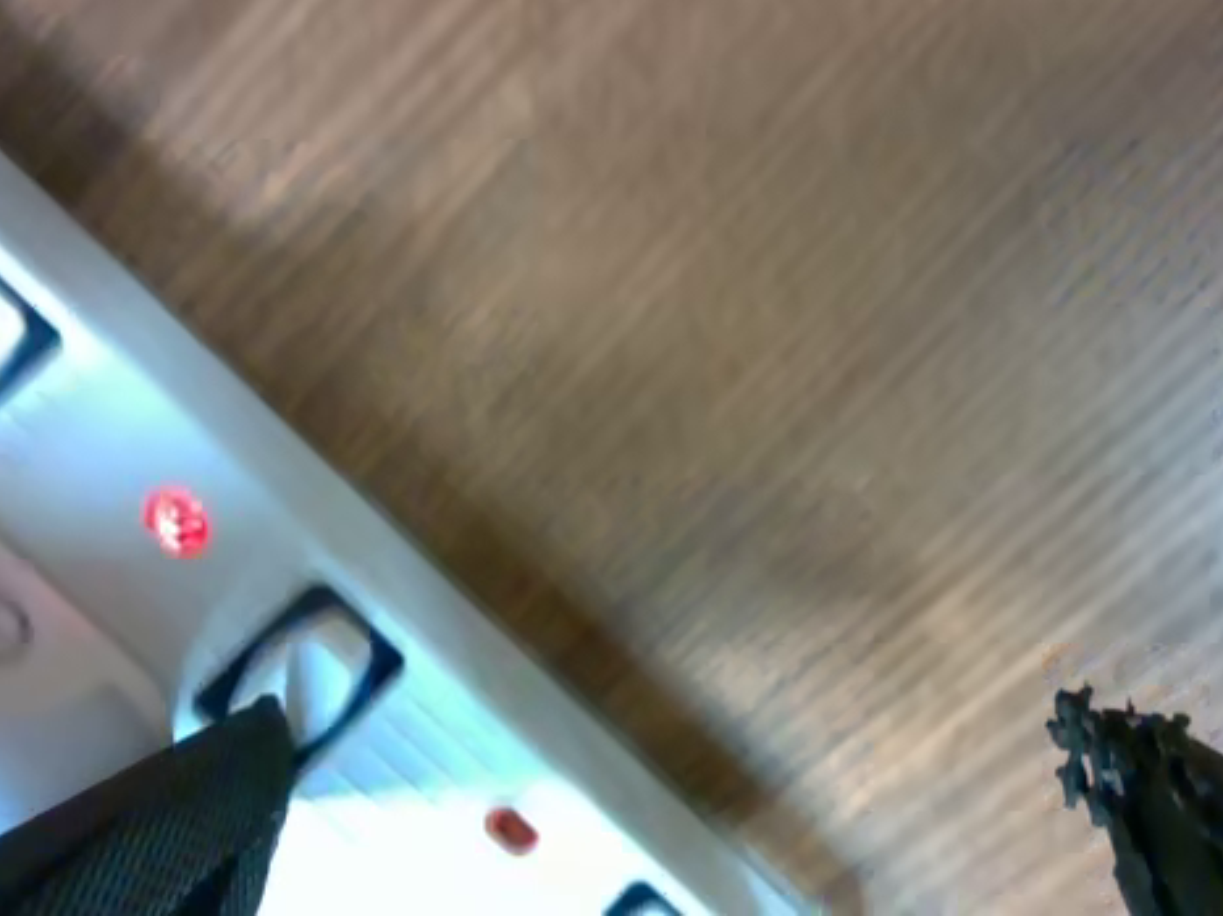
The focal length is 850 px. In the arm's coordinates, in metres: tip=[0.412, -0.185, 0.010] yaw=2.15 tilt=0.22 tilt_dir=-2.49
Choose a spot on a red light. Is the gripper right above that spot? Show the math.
Red light: at (177, 518)
Going straight down, the gripper lands at: (700, 652)
Error right in the image ~ -0.060 m
Error up in the image ~ 0.025 m
Image right, in the arm's axes = (cos(yaw), sin(yaw)) = (cos(2.15), sin(2.15)) = (-0.547, 0.837)
Image up, in the arm's axes = (-sin(yaw), cos(yaw)) = (-0.837, -0.547)
Move = error right * image right + error up * image up = -0.060 * (-0.547, 0.837) + 0.025 * (-0.837, -0.547) = (0.012, -0.064) m
Goal = tip + move = (0.412, -0.185) + (0.012, -0.064) = (0.424, -0.249) m
Distance to move = sqrt(0.012**2 + (-0.064)**2) = 0.065 m
Lined up (within 0.02 m)? 0.065 >= 0.02, so no
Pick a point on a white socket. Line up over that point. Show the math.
White socket: at (48, 625)
Going straight down, the gripper lands at: (700, 652)
Error right in the image ~ -0.061 m
Error up in the image ~ 0.021 m
Image right, in the arm's axes = (cos(yaw), sin(yaw)) = (cos(2.15), sin(2.15)) = (-0.547, 0.837)
Image up, in the arm's axes = (-sin(yaw), cos(yaw)) = (-0.837, -0.547)
Move = error right * image right + error up * image up = -0.061 * (-0.547, 0.837) + 0.021 * (-0.837, -0.547) = (0.016, -0.063) m
Goal = tip + move = (0.412, -0.185) + (0.016, -0.063) = (0.428, -0.248) m
Distance to move = sqrt(0.016**2 + (-0.063)**2) = 0.065 m
Lined up before the move (within 0.02 m)? 0.065 >= 0.02, so no
